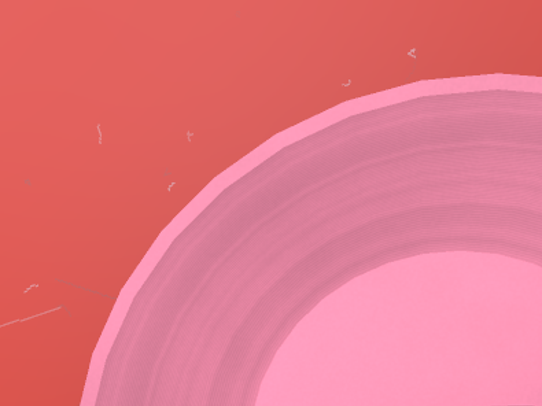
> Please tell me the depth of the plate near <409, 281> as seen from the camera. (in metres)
0.160 m
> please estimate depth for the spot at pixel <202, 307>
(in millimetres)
148 mm
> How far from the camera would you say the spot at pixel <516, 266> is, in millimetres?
160 mm
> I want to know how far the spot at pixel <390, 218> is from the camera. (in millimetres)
154 mm
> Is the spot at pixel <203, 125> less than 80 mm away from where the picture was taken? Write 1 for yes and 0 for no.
0
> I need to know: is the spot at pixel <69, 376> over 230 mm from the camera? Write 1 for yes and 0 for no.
0
